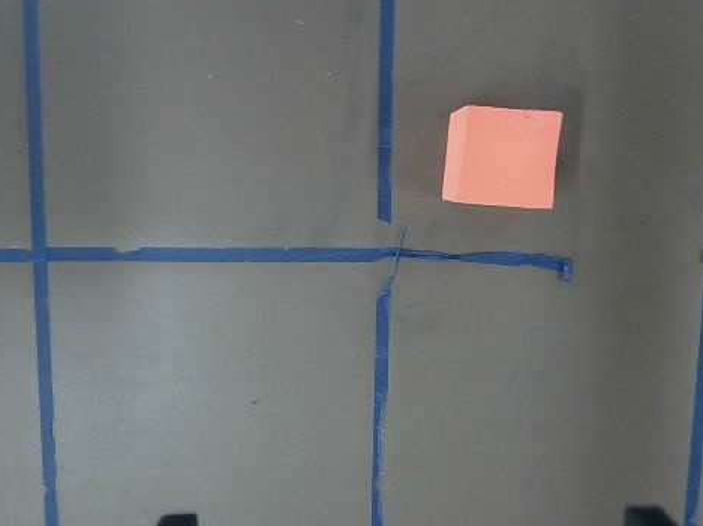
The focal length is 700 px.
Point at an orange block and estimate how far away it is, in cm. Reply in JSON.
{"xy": [499, 153], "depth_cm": 42.4}
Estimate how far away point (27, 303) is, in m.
0.491
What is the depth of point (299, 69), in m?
0.472
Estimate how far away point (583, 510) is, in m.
0.518
